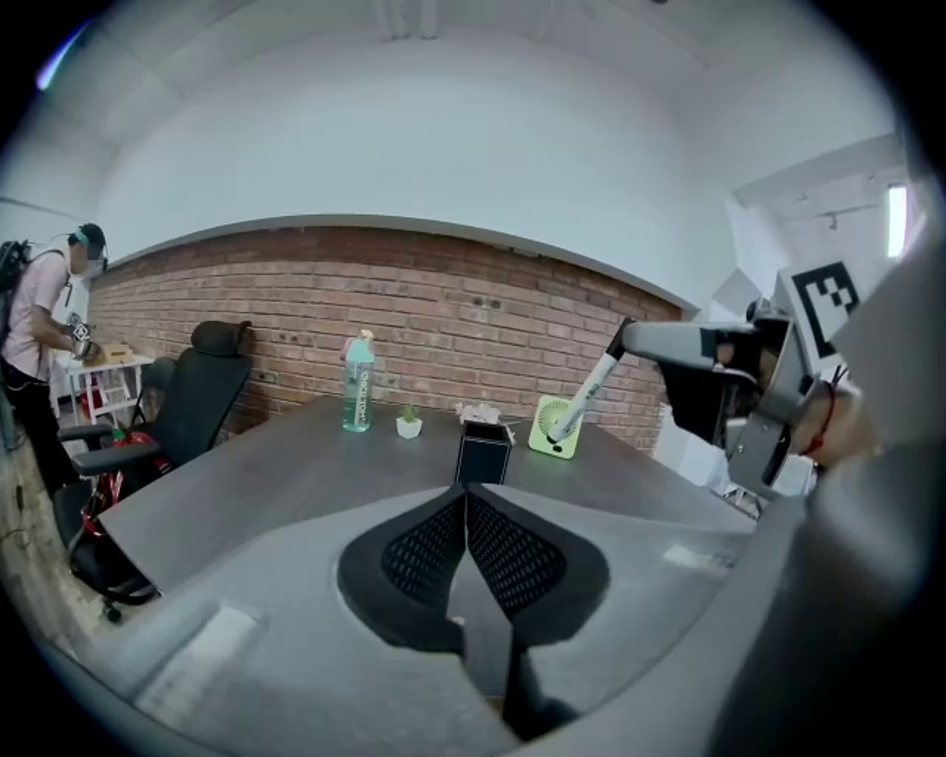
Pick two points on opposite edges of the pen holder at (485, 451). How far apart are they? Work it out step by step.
Actual size ≈ 9.1 cm
Edge pixels: (458, 450), (509, 458)
Size in pixels = √((509 - 458)² + (458 - 450)²) = 52 px
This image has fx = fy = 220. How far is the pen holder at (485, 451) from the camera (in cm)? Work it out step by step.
Distance = focal length · actual size / size in pixels = 220 · 9.1 / 52 = 38.5 cm
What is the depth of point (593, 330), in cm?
92.7
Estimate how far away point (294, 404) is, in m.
0.811
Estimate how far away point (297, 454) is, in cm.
39.1
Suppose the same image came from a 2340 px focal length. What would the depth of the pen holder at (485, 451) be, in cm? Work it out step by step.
Distance = focal length · actual size / size in pixels = 2340 · 9.1 / 52 = 409.5 cm
